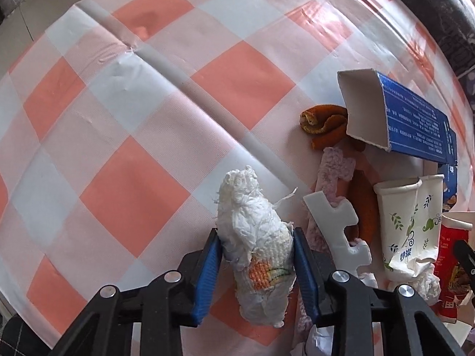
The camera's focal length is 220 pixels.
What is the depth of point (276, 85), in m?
0.15
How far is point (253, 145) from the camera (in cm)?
14.4
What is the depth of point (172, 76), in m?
0.13
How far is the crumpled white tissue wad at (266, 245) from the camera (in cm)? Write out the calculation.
Physical size ≈ 3.5 cm
Opposite edges: (225, 257), (293, 238)
Size in pixels = √((293 - 225)² + (257 - 238)²) = 71 px
Distance = focal length × physical size / size in pixels = 220 × 3.5 / 71 = 10.8 cm
